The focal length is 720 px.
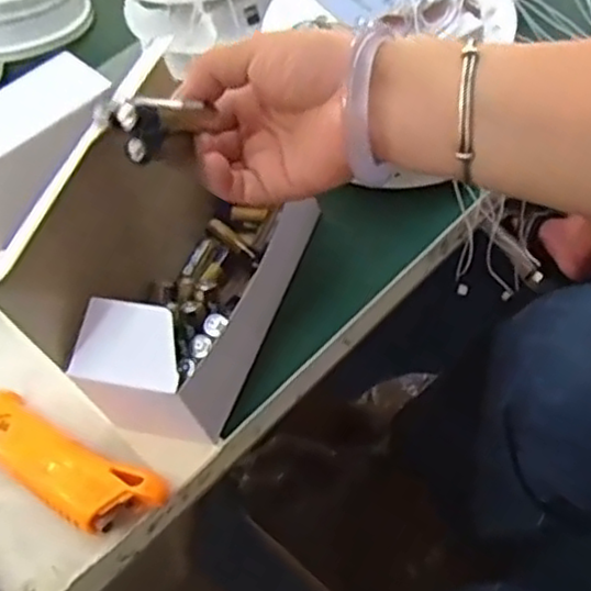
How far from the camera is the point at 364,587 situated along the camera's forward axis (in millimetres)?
810

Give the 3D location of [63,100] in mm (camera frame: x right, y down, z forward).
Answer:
(-144, -120, 522)

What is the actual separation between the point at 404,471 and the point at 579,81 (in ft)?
2.01

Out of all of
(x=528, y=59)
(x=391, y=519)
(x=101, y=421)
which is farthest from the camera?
(x=391, y=519)

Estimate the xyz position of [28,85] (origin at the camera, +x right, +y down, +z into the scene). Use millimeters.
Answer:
(-171, -134, 544)

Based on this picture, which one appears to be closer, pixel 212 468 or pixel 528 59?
pixel 528 59

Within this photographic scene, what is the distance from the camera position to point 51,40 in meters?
0.65

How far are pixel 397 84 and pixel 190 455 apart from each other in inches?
8.27

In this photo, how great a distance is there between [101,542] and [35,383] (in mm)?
111

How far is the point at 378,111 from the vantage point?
340 millimetres

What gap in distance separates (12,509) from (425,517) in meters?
0.56

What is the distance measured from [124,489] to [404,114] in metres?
0.22

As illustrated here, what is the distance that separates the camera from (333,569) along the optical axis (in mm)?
822

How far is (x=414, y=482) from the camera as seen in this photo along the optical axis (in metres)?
0.84

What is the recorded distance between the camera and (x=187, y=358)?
0.36m

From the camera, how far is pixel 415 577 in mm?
818

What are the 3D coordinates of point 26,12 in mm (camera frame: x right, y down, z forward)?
(-196, -208, 631)

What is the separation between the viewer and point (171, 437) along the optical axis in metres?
0.39

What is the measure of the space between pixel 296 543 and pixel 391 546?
0.376 ft

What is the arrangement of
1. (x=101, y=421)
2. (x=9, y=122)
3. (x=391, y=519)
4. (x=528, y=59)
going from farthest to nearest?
(x=391, y=519)
(x=9, y=122)
(x=101, y=421)
(x=528, y=59)

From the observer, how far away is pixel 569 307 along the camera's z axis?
45.0cm

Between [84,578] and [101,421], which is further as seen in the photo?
[101,421]

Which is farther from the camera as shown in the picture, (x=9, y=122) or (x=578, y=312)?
(x=9, y=122)
